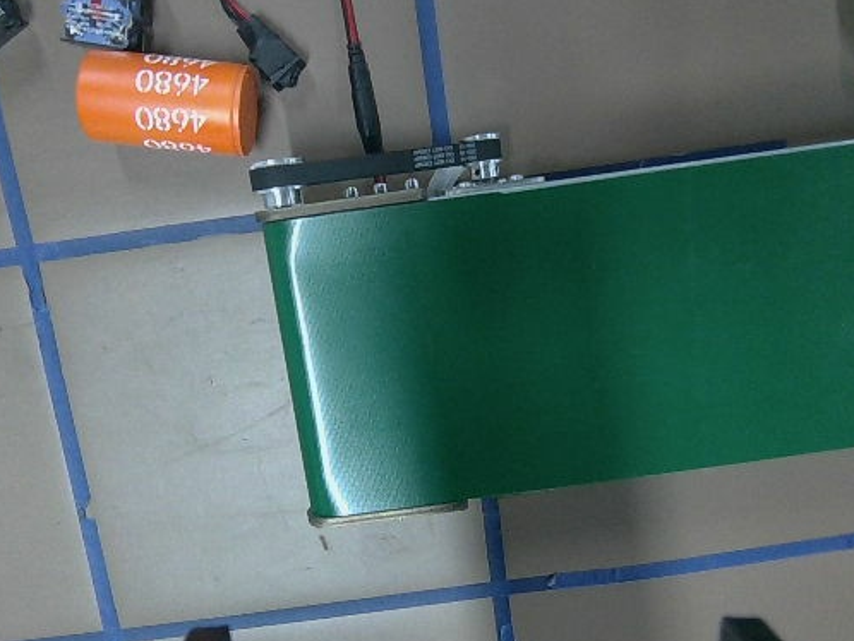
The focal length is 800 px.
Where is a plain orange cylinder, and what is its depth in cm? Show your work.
Position in the image: (153, 101)
Endpoints: (76, 94), (258, 111)
Span in the image = √((258 - 76)² + (111 - 94)²) = 183 px
Real span ≈ 8.8 cm
Distance from the camera = focal length · real span / span in the image = 800 · 8.8 / 183 = 38.5 cm
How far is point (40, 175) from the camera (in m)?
0.438
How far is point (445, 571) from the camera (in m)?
0.485
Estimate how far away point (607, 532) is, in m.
0.480
